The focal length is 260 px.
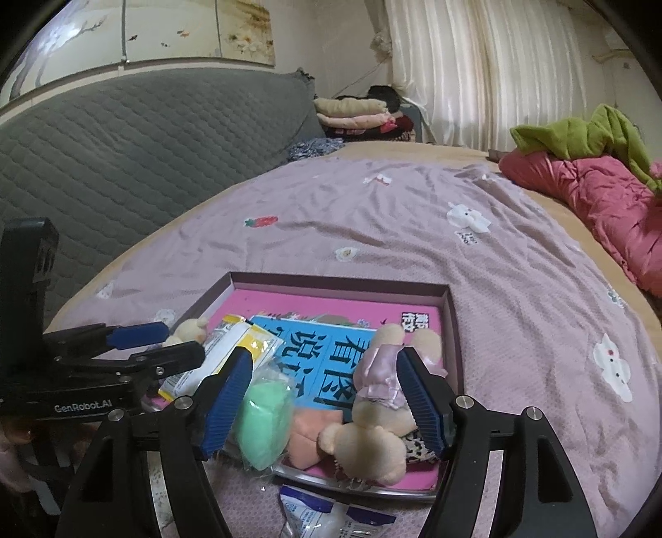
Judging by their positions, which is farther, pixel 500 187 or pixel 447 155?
pixel 447 155

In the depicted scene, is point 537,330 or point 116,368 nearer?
point 116,368

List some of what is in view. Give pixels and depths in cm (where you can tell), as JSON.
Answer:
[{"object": "clear plastic packet", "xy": [331, 515]}, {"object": "mauve bedspread", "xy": [516, 290], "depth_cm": 26.8}]

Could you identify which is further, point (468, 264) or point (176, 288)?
point (176, 288)

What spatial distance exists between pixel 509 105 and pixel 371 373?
284.9cm

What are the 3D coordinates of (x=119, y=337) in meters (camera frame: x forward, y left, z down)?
(0.156, 0.170, 0.044)

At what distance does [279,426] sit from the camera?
13.3 cm

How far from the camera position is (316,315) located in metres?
0.299

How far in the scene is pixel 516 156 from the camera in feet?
2.110

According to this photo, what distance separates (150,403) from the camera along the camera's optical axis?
0.179m

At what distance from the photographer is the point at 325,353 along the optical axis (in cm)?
24.9

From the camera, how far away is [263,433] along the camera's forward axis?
0.128 metres

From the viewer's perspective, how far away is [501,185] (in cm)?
50.8

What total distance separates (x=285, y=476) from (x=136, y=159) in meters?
0.815

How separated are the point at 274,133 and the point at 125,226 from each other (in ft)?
2.906

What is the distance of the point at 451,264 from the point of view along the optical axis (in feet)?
1.054

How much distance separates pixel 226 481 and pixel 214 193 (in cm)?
89.6

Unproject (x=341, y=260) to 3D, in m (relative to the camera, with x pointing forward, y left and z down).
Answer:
(0.380, -0.023, -0.034)
